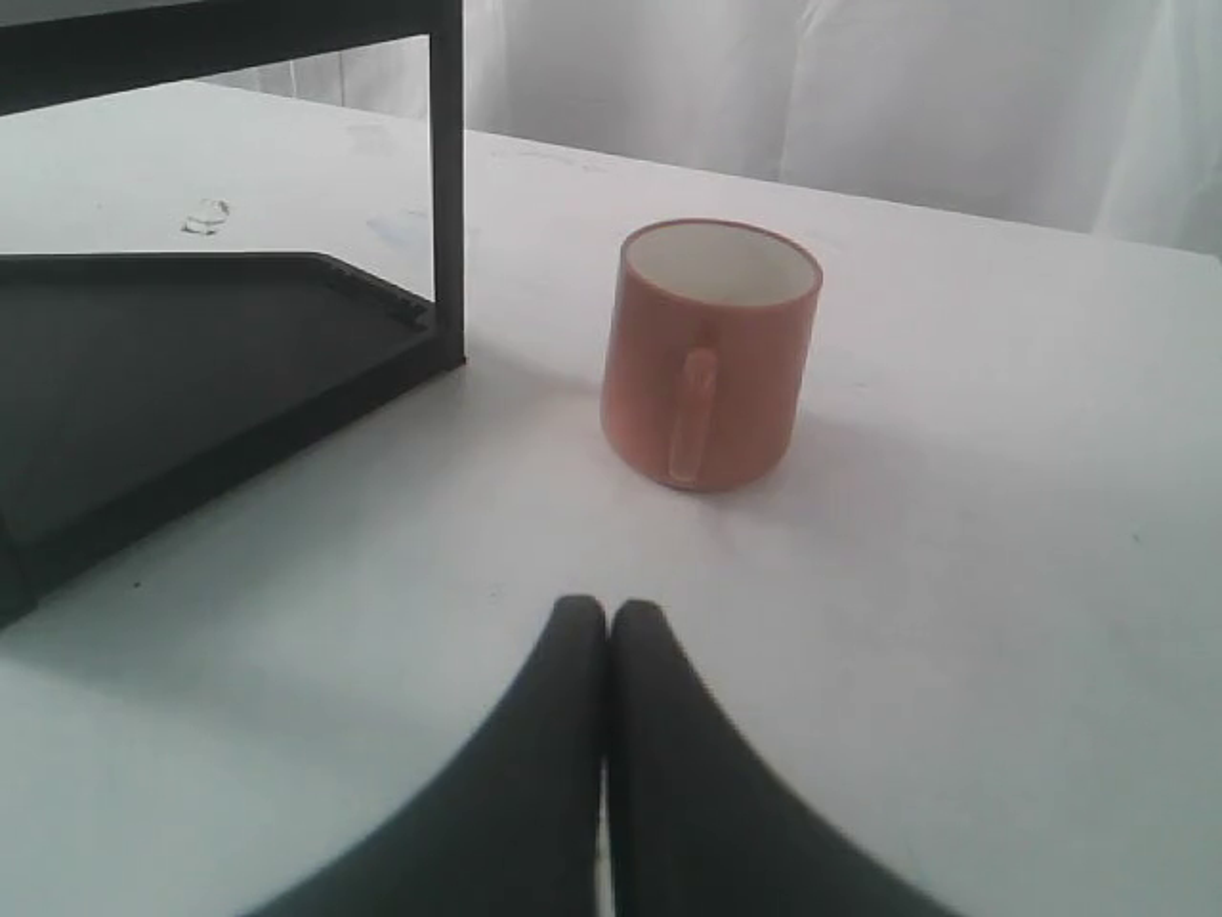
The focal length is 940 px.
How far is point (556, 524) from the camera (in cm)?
37.7
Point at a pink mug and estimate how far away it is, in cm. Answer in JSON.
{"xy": [715, 300], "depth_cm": 34.5}
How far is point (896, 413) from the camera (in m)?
0.464
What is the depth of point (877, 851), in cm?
27.3
